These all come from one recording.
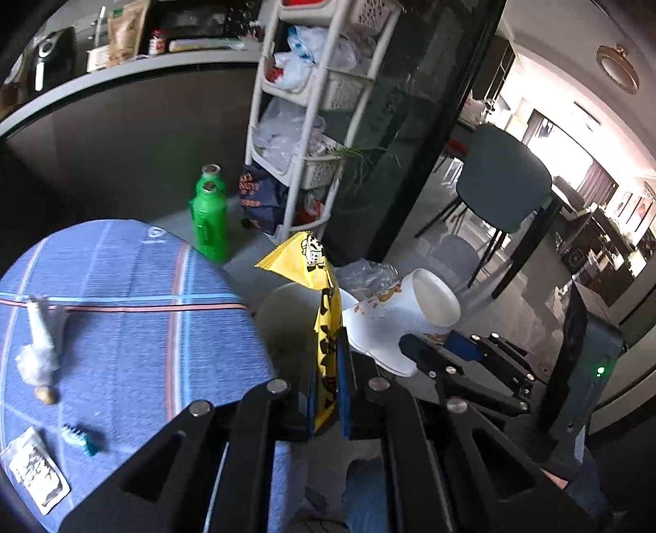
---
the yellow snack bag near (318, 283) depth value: 141 millimeters
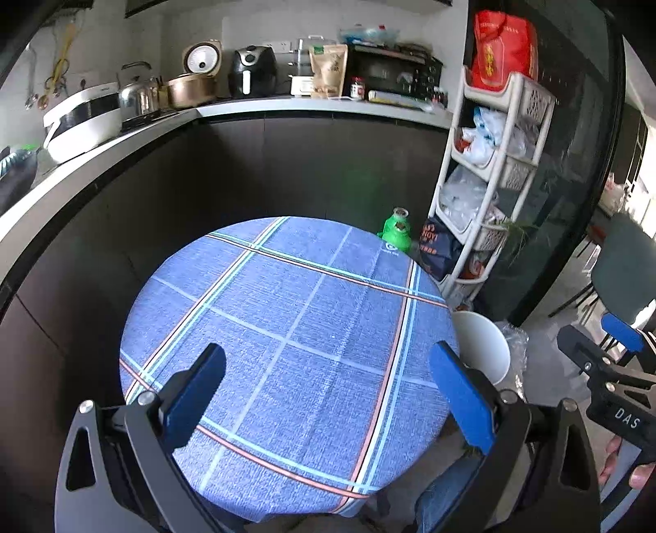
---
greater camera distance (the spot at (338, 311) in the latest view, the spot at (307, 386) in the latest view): the spot at (338, 311) in the latest view
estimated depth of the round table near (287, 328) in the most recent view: 365 millimeters
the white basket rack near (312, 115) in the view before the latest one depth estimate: 596 millimeters
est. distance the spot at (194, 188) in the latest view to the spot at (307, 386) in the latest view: 1028 millimeters
